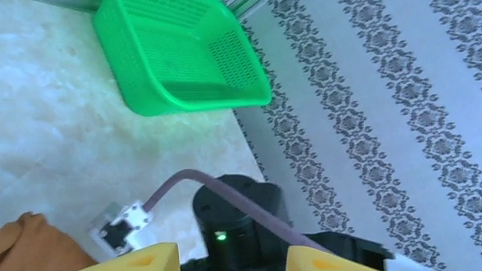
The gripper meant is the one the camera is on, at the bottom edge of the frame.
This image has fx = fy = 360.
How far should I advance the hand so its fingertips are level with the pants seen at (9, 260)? About 143 mm.
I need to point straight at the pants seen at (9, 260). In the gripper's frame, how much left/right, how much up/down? Go 182 mm to the left and 150 mm down.
